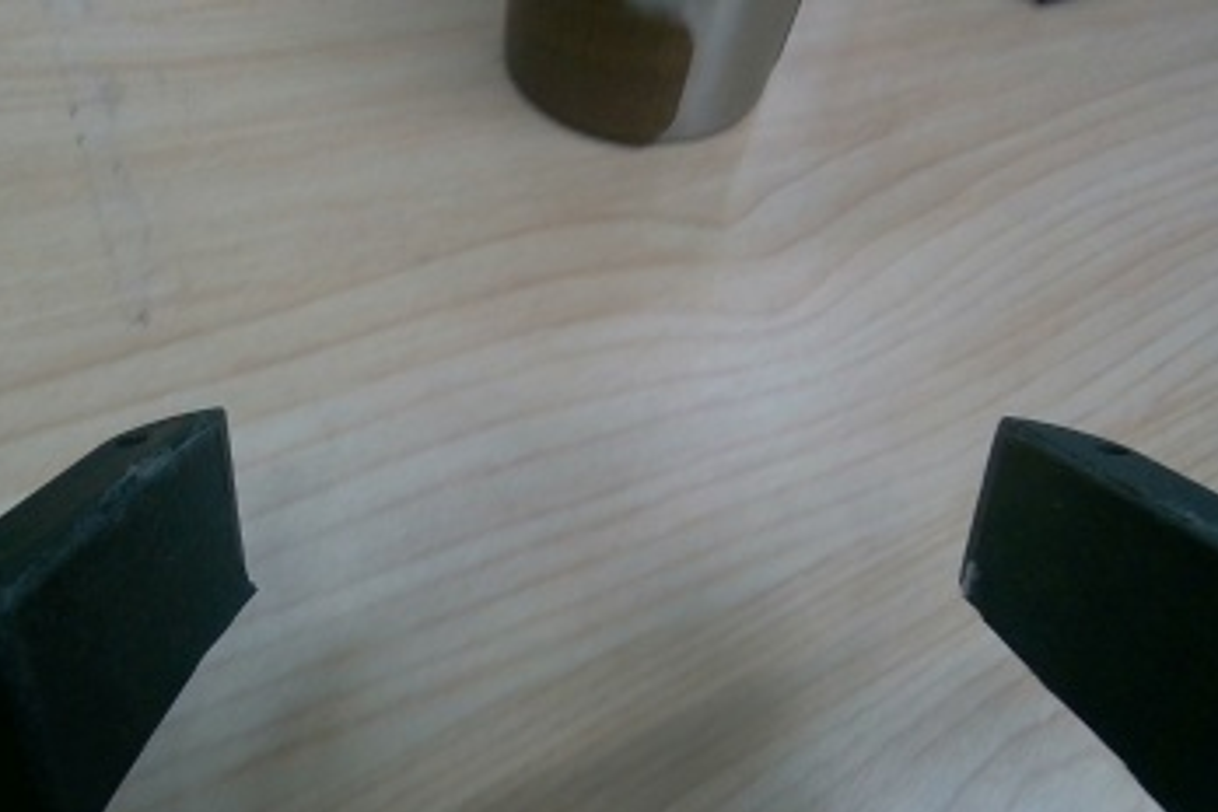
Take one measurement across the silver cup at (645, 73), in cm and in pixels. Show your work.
Physical size ≈ 6.2 cm
Endpoints: (505, 73), (771, 73)
Size in the image = 771 − 505 = 266 px
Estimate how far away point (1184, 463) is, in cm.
14.7
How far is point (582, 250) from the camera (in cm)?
16.2
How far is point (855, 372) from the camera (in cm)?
15.2
